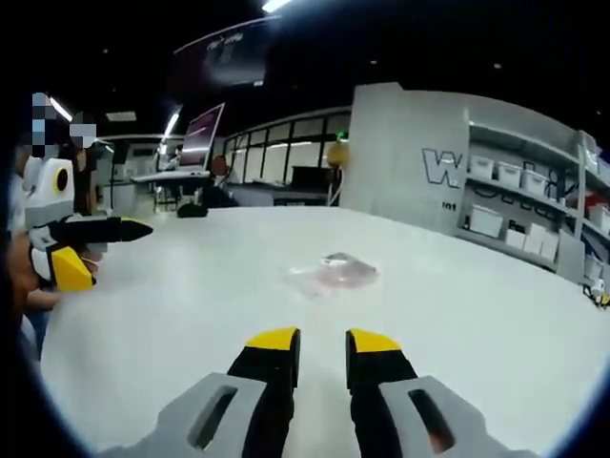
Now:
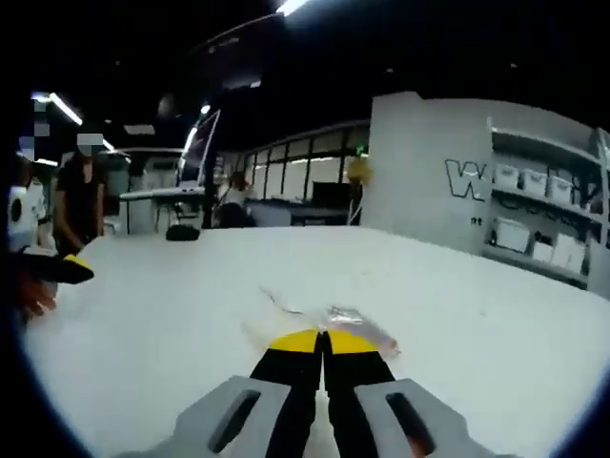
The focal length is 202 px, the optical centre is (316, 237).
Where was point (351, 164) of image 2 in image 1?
[331, 149]
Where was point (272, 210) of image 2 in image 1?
[254, 193]
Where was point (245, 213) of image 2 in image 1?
[227, 196]
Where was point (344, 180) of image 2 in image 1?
[323, 165]
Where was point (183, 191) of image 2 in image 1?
[191, 174]
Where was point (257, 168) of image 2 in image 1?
[237, 152]
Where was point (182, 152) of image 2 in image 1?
[162, 137]
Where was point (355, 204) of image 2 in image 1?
[334, 188]
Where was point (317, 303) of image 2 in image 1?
[323, 255]
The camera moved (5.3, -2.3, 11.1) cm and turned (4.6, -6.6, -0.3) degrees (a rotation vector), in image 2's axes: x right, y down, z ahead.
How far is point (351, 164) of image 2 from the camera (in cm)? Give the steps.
Match in image 1: (331, 149)
Lens distortion: too large to triangulate
Depth by eye ≈ 256.2 cm
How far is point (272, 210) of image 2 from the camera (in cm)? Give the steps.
Match in image 1: (254, 193)
Lens distortion: small
Corrected for the turn = (254, 193) rotated by (-4.6, 6.6, 0.3) degrees = (280, 210)
Parallax in x = 280 − 272 = 8 px, too small to triangulate
Depth by eye ≈ 241.7 cm
